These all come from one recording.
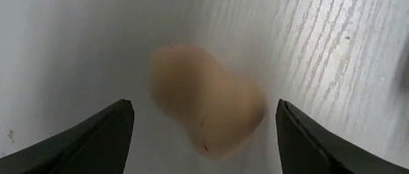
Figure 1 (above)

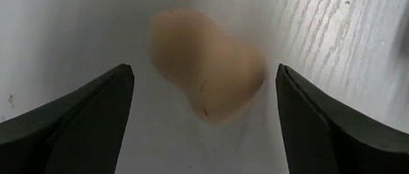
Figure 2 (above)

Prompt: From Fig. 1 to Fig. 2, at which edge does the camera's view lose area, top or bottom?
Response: top

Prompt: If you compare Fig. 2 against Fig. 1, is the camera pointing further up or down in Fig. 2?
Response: down

